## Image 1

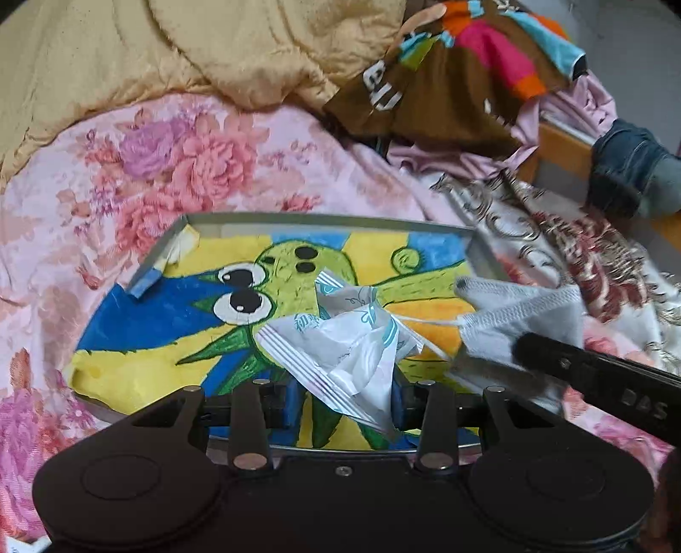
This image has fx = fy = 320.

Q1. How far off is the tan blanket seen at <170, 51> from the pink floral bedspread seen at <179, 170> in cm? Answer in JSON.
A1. {"answer_cm": 31.6}

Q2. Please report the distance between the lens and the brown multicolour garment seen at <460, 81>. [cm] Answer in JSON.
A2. {"answer_cm": 37.9}

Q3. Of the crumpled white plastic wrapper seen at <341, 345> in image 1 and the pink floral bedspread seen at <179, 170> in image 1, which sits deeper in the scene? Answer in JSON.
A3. {"answer": "pink floral bedspread"}

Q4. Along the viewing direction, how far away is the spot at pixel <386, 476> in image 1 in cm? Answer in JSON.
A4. {"answer_cm": 5.6}

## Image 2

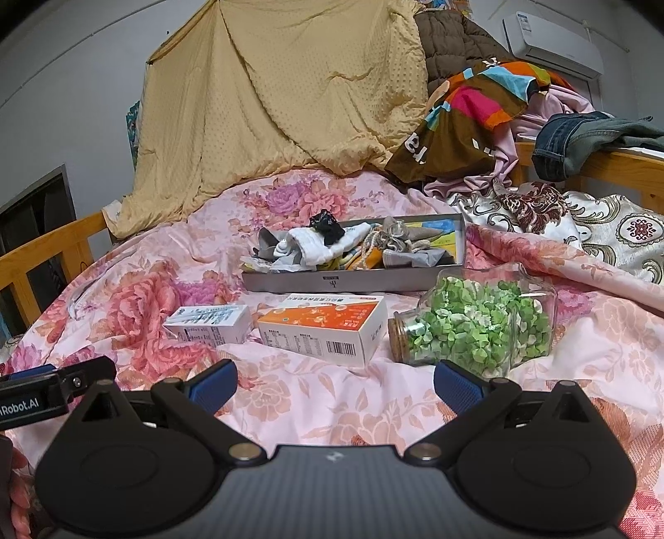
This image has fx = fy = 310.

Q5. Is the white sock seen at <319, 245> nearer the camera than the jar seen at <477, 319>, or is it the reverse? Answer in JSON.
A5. {"answer": "jar"}

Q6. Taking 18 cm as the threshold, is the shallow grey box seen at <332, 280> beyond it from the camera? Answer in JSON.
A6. {"answer": true}

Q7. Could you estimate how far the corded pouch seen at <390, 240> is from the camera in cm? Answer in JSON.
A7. {"answer_cm": 40.7}

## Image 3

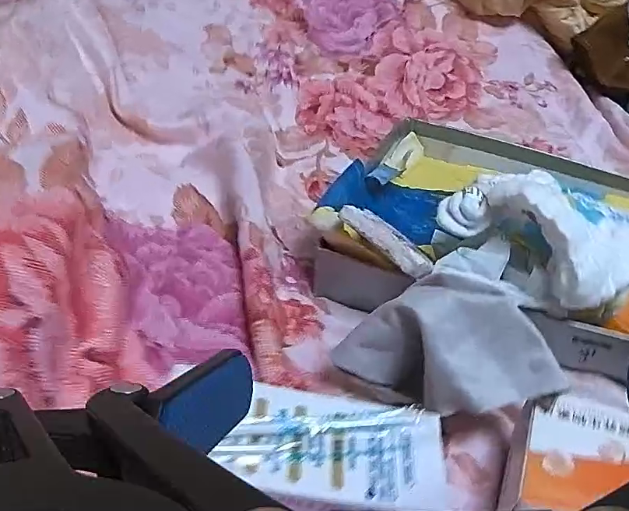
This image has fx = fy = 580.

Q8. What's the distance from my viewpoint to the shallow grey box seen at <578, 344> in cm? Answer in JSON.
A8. {"answer_cm": 30.3}

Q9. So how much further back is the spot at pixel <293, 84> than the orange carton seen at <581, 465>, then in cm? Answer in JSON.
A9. {"answer_cm": 35.4}

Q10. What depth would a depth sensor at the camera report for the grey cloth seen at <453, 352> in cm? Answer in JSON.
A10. {"answer_cm": 24.0}

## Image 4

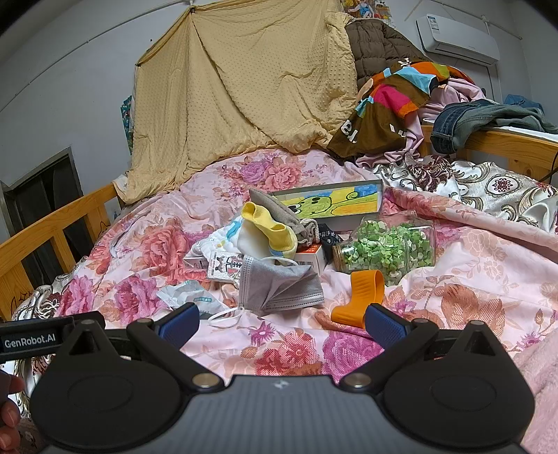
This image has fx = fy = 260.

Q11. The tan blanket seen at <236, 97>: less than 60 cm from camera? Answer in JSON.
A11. {"answer": false}

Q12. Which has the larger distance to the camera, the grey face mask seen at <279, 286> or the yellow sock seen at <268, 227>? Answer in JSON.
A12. {"answer": "yellow sock"}

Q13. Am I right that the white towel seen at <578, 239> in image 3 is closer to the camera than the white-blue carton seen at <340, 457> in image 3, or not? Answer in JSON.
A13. {"answer": false}

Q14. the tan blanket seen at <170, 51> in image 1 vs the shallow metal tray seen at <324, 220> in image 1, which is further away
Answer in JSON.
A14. {"answer": "tan blanket"}

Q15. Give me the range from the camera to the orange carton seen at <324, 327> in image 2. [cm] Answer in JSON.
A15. {"answer_cm": 30.2}

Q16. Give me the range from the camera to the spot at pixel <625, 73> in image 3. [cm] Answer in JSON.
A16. {"answer_cm": 64.5}

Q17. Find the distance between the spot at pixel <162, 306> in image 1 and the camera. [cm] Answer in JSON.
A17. {"answer_cm": 26.5}

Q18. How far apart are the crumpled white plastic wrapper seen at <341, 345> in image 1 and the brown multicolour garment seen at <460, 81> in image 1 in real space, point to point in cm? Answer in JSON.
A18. {"answer_cm": 45.6}

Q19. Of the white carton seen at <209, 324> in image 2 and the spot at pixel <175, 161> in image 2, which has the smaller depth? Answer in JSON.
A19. {"answer": "white carton seen at <209, 324> in image 2"}

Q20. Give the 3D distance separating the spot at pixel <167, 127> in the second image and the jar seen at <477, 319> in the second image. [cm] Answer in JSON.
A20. {"answer_cm": 133.3}

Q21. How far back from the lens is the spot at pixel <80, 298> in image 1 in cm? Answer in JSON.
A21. {"answer_cm": 24.2}

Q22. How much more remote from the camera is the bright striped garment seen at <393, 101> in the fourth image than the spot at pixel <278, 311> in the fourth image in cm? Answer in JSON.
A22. {"answer_cm": 36.6}

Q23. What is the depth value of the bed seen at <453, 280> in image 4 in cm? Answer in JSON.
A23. {"answer_cm": 27.4}

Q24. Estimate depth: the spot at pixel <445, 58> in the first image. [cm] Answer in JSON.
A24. {"answer_cm": 39.3}

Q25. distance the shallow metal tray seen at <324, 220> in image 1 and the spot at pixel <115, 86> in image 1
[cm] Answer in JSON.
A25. {"answer_cm": 47.2}

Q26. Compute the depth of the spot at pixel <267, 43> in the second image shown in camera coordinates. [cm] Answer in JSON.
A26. {"answer_cm": 97.0}

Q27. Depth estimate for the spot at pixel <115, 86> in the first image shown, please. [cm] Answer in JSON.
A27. {"answer_cm": 35.9}

